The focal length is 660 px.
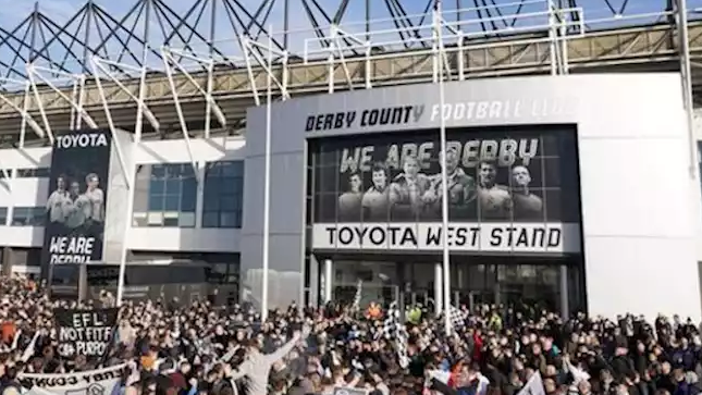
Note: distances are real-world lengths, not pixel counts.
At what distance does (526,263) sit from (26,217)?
38.7 meters

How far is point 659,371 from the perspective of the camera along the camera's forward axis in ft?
46.8

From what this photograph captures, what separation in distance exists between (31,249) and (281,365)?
43488 millimetres

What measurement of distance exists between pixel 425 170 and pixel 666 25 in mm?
17436

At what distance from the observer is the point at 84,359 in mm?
13777

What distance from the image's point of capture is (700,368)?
16190 millimetres

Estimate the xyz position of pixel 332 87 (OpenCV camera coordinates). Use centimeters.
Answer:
(-138, -733, 4405)

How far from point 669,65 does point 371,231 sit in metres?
20.5

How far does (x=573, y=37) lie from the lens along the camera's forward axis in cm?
3970

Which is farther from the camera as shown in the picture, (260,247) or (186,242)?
(186,242)

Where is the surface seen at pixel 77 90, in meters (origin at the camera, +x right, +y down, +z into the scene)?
(-22.15, -8.63, 50.91)

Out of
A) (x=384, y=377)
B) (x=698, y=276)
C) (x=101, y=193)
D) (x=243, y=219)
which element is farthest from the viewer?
(x=101, y=193)

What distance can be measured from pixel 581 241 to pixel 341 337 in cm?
1451

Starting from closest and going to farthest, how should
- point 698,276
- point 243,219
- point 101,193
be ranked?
1. point 698,276
2. point 243,219
3. point 101,193

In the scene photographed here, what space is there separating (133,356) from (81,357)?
1.12 m

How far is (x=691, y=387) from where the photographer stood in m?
13.0

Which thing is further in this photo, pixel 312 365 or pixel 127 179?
pixel 127 179

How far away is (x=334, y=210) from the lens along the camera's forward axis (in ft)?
117

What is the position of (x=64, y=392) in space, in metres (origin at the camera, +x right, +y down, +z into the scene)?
(-4.44, 3.02, 9.92)

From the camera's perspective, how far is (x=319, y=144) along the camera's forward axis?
36.9m

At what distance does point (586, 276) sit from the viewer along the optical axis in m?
31.6

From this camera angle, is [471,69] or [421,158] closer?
[421,158]

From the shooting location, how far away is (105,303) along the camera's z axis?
2647 centimetres
